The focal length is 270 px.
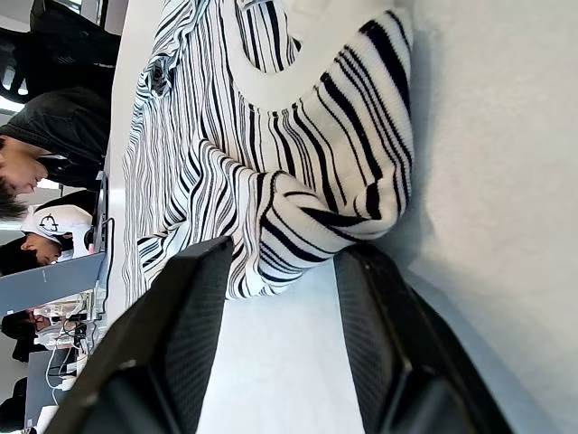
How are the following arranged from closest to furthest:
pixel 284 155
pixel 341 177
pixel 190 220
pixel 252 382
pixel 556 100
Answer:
pixel 556 100, pixel 341 177, pixel 284 155, pixel 252 382, pixel 190 220

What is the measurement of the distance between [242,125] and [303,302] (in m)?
0.096

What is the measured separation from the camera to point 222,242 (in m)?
0.085

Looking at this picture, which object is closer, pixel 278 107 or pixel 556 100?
pixel 556 100

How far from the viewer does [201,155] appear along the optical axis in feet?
0.603

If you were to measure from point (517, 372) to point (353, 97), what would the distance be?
8.4 centimetres

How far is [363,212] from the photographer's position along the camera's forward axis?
8.0cm

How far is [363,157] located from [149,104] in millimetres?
335

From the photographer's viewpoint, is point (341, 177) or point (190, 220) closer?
point (341, 177)

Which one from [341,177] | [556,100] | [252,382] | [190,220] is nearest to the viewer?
[556,100]

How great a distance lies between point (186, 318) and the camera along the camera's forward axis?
0.206ft

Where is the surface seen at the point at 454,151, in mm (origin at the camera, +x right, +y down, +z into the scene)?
(44, -22, 74)

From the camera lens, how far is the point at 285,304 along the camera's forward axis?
0.131m

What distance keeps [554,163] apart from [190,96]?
0.768 ft

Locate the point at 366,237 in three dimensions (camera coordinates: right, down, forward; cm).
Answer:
(2.1, 0.1, 7.8)

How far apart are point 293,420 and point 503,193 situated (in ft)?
0.389

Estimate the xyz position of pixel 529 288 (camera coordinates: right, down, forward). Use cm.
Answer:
(5.5, 1.3, 6.3)

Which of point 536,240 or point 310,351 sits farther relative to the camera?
point 310,351

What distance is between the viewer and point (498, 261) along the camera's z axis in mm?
67

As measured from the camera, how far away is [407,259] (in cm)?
8.1

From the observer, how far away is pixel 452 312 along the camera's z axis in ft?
0.243

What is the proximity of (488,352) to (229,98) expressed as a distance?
0.528 ft

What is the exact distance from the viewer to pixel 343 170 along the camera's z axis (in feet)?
0.287
